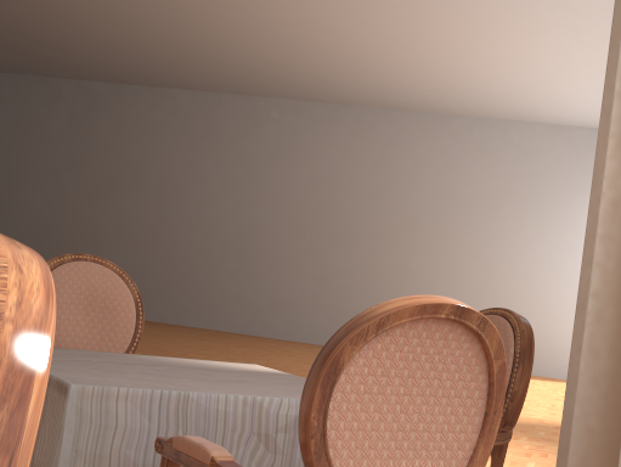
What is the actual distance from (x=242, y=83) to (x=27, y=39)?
10.8 feet

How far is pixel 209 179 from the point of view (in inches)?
729

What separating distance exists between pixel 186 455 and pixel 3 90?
61.6ft

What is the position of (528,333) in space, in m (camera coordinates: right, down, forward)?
(0.60, 0.28, 2.92)

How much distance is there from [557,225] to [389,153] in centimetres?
298

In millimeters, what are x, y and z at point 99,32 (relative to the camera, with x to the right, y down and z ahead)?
(-2872, -2738, 15064)

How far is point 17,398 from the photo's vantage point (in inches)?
25.5

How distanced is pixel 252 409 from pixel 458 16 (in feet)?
32.3

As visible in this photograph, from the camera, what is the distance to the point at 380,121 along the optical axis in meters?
17.8

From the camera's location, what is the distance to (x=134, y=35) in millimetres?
14968

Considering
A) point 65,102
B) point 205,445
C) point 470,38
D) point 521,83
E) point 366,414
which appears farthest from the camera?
point 65,102

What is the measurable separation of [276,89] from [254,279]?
3.17 m

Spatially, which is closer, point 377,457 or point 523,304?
point 377,457

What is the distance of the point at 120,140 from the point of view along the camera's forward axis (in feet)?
62.3

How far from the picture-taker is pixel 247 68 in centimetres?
1612

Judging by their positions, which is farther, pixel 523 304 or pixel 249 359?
pixel 523 304

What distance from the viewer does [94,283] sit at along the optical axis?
3371 millimetres

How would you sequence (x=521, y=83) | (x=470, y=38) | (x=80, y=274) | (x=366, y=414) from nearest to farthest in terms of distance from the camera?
1. (x=366, y=414)
2. (x=80, y=274)
3. (x=470, y=38)
4. (x=521, y=83)

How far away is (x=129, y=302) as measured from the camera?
3.41 metres

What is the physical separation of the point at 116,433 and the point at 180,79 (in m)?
16.1

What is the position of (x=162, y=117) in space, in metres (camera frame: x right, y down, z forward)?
(-2.53, -1.99, 18.84)

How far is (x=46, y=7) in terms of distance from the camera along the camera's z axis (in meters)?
14.1

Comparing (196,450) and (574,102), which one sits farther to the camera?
(574,102)
